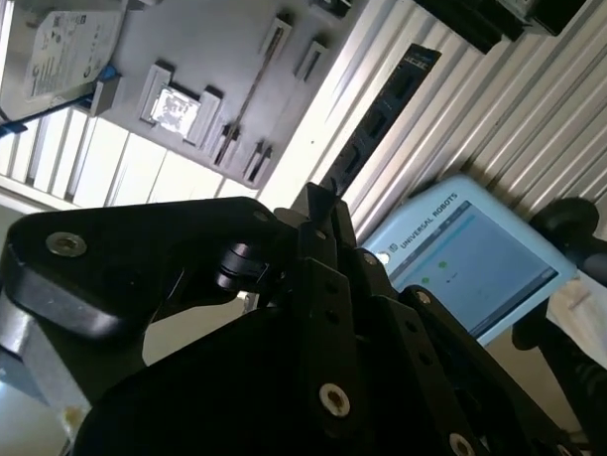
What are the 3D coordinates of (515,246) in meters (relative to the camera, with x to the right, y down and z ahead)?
(0.236, 0.021, 0.431)

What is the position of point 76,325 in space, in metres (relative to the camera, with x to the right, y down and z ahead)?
(-0.038, 0.016, 0.066)

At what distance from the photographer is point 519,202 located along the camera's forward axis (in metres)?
0.440

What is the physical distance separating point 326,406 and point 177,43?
35.8 cm

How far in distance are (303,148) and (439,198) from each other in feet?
0.486

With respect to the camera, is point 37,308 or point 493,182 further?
point 493,182

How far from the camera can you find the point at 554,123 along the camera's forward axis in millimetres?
393

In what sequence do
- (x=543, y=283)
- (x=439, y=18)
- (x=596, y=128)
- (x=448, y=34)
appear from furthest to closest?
(x=543, y=283) → (x=596, y=128) → (x=448, y=34) → (x=439, y=18)

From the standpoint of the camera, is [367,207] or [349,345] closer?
[349,345]

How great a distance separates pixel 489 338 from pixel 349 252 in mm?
452

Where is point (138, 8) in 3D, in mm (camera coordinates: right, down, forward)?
(-137, -181, 320)

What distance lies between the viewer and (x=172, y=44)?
0.342 metres

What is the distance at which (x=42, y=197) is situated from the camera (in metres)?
0.421

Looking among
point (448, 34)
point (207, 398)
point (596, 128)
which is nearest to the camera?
point (207, 398)

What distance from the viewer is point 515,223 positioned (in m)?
0.414

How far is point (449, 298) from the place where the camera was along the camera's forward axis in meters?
0.471

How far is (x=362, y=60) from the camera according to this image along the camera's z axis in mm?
358

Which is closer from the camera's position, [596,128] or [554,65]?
[554,65]

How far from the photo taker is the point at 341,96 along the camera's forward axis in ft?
1.231

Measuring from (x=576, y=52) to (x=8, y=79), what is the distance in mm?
456

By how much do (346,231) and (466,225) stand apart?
1.055 feet

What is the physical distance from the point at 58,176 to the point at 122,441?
43.4 cm

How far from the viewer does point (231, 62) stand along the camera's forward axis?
0.351 metres
